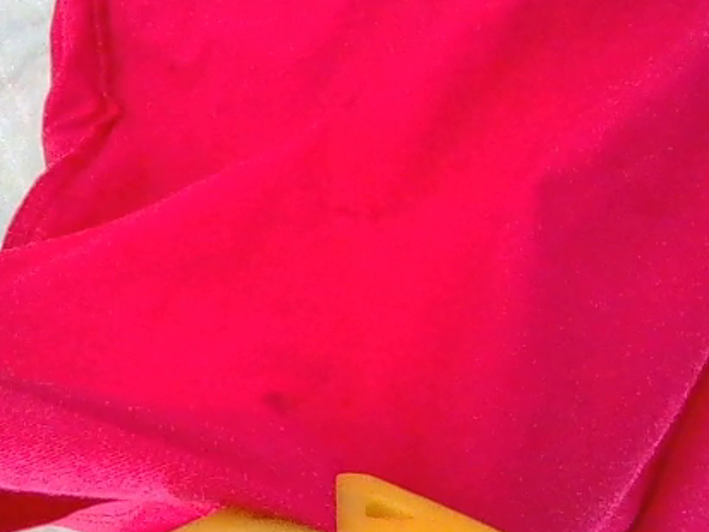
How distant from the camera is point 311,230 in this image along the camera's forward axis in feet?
0.714

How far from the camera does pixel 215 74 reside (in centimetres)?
25.6

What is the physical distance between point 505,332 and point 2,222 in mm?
250

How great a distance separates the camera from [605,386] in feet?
0.597

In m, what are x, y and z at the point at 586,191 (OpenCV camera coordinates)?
(0.065, -0.021, 0.191)

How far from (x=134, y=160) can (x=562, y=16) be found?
0.167 m

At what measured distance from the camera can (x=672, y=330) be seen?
7.17 inches

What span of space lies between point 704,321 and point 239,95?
17.2 cm

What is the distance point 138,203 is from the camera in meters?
0.264

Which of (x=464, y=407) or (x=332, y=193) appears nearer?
(x=464, y=407)

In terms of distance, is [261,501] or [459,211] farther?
[459,211]

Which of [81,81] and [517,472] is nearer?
[517,472]

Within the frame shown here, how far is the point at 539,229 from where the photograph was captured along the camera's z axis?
193 millimetres

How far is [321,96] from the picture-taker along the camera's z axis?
0.237 meters

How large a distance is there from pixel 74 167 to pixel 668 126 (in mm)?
216

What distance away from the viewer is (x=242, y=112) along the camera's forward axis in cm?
25.1

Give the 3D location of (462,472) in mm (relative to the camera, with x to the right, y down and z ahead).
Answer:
(28, 55, 180)

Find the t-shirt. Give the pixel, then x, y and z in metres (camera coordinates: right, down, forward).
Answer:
(435, 153), at (0.025, -0.036, 0.214)
